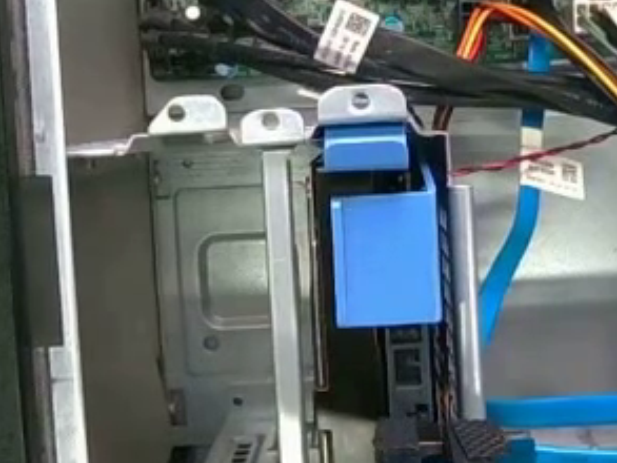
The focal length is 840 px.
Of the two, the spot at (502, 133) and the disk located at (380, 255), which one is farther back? The spot at (502, 133)
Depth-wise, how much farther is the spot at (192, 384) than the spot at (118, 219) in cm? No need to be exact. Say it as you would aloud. Five centimetres
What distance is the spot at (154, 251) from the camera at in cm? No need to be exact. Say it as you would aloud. Thirty-three centimetres
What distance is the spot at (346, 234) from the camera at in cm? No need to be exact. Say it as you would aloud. Seventeen centimetres
